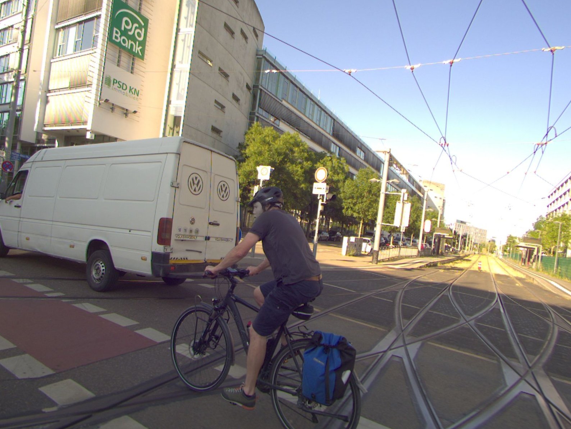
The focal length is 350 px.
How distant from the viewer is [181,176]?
17.1 ft

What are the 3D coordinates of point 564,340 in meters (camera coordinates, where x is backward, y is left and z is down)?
(-7.44, -5.71, 2.48)

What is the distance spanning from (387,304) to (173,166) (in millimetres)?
6027

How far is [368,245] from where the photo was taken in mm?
32914

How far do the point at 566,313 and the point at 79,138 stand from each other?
39560 mm

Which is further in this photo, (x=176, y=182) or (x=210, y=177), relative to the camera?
(x=210, y=177)

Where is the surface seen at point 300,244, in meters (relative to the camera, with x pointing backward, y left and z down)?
(-2.49, -0.10, 0.20)

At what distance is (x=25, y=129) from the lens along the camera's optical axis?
1459 inches

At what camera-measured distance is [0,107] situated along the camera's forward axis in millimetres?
39254

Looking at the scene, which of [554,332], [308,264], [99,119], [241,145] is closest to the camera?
[308,264]

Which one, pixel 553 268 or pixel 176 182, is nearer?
pixel 176 182

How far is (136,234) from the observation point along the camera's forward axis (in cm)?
543

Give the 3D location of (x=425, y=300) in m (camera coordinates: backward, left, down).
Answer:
(-10.13, -3.95, 2.34)

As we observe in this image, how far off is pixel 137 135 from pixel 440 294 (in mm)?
29717

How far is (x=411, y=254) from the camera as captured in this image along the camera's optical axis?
33.0 meters

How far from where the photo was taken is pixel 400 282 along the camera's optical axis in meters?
13.9

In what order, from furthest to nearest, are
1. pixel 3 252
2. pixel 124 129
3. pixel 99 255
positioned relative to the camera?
pixel 124 129 > pixel 3 252 > pixel 99 255

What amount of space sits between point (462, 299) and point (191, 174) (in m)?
9.78

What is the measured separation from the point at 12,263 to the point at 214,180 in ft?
17.5

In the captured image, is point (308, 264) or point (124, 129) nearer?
point (308, 264)

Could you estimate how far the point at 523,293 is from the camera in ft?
52.5

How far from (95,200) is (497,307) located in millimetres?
11190

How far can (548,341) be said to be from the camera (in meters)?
7.09
